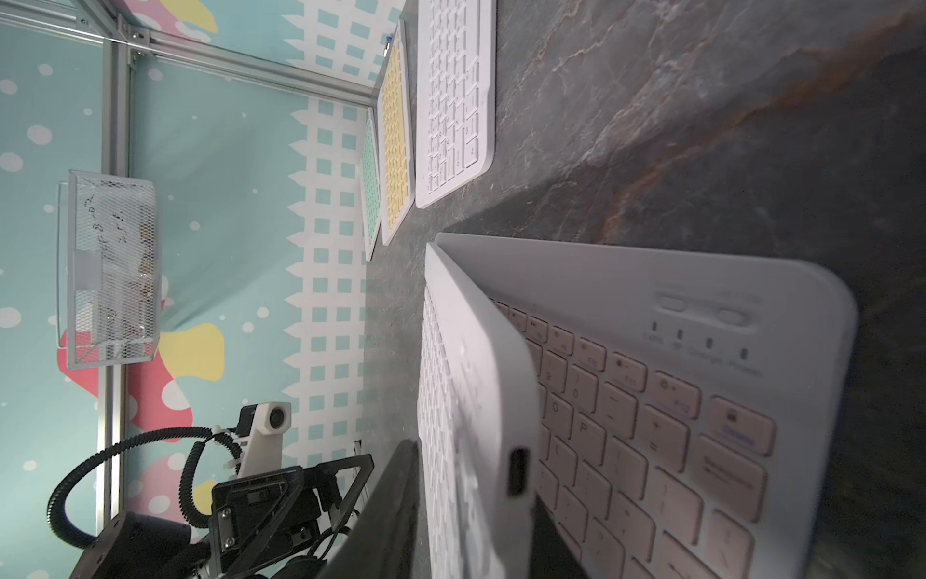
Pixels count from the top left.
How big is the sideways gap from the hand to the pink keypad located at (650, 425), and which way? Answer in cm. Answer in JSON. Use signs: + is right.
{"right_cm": 6.6}
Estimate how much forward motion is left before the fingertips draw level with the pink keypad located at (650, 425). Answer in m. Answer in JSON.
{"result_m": 0.016}
